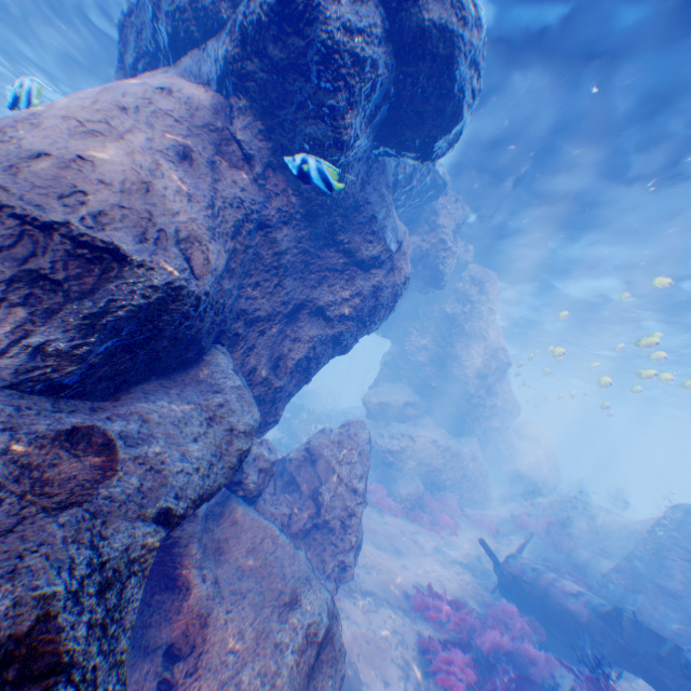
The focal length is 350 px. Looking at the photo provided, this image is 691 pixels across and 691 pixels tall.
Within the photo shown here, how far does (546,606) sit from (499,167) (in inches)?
521

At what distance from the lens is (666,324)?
62.4 ft

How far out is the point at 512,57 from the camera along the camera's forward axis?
8.03 metres

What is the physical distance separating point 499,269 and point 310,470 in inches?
592

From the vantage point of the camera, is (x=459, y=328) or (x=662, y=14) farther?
(x=459, y=328)

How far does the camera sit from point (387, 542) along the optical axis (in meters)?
12.4

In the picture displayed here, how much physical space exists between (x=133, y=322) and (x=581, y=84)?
35.4 ft

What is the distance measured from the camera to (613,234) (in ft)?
42.8

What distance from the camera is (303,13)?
438 cm

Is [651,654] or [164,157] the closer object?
[164,157]

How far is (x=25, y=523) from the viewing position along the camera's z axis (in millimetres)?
2104

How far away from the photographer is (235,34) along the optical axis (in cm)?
485

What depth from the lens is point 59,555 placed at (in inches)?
79.4

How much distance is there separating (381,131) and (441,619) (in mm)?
11744

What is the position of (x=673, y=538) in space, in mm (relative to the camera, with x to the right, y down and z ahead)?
(10559, 6210, 11133)

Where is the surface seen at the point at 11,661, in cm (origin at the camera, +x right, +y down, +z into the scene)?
(-146, 138, 151)

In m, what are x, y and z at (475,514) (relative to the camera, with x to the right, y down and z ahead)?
(6.49, 8.43, 17.23)

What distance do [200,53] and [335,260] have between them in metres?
4.01

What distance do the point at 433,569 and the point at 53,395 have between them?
12.6 meters

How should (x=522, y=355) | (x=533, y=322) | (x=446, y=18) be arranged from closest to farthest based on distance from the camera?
(x=446, y=18)
(x=533, y=322)
(x=522, y=355)

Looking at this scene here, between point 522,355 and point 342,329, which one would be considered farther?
point 522,355

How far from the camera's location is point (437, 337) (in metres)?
19.5

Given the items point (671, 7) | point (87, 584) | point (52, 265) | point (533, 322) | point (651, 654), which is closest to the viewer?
point (87, 584)
